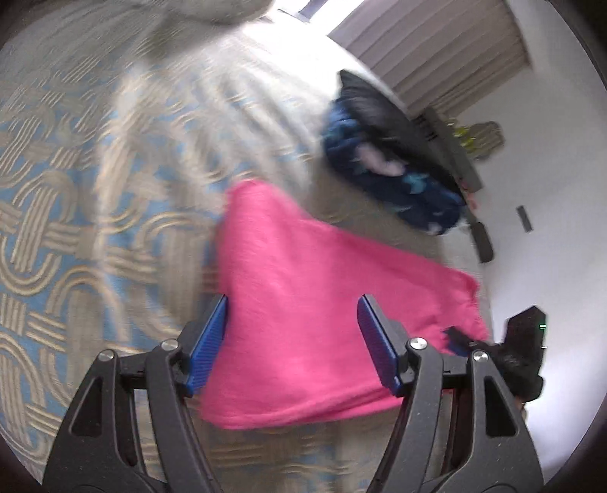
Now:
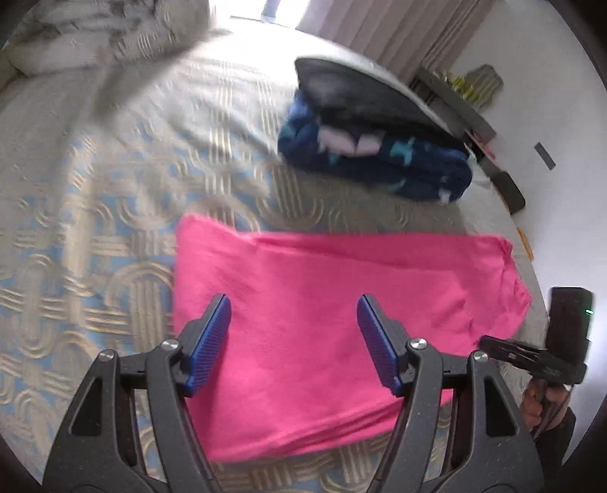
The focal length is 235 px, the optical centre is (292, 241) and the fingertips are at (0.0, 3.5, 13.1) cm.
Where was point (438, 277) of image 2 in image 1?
[422, 292]
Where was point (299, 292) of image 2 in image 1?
[328, 275]
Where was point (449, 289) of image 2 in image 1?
[429, 304]
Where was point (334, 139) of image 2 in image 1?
[369, 154]
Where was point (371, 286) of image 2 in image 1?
[377, 285]
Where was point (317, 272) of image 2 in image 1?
[342, 261]
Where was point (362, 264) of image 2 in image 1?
[372, 264]
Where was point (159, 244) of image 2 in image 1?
[204, 199]
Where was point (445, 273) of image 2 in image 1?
[427, 290]
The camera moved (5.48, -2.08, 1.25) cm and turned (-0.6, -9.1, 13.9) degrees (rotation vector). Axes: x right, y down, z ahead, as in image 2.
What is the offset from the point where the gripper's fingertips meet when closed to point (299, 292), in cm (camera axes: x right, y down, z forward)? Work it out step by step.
Same point in image 1: (328, 275)
Lens distortion: small
With the camera's turn undone = (328, 275) rotated by (0.6, 9.1, -13.9) degrees = (374, 259)
Parallax in x = 374 - 299 = 75 px
Pixels from centre = 374 - 292 = 82 px
Depth = (focal length * move right - pixels from centre * move ahead) / parallax = (235 * 5.48 - 82 * 1.25) / 75 = (1287.8 - 102.5) / 75 = 1185.3 / 75 = 15.8 cm
Right of the camera = (x - centre x) * depth / focal length = (299 - 292) * 15.8 / 235 = 0.5 cm
Down from the camera = (y - centre y) * depth / focal length = (292 - 241) * 15.8 / 235 = 3.4 cm
From the fingertips = (right, down, depth) - fingertips = (0.5, 3.4, 15.8) - (0.0, 3.5, 13.1) = (0.5, -0.1, 2.7) cm
Would closing now pinch that exact spot? no
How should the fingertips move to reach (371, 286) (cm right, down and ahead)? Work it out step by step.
Same point in image 1: (377, 285)
Lens distortion: small
With the camera's turn undone = (377, 285) rotated by (0.6, 9.1, -13.9) degrees = (430, 258)
Parallax in x = 430 - 371 = 59 px
Pixels from centre = 430 - 292 = 138 px
Depth = (focal length * move right - pixels from centre * move ahead) / parallax = (235 * 5.48 - 138 * 1.25) / 59 = (1287.8 - 172.5) / 59 = 1115.3 / 59 = 18.9 cm
Right of the camera ≈ 6.7 cm
Down from the camera ≈ 3.8 cm
From the fingertips = (right, down, depth) - fingertips = (6.7, 3.8, 18.9) - (0.0, 3.5, 13.1) = (6.7, 0.3, 5.8) cm
Would closing now pinch that exact spot? no
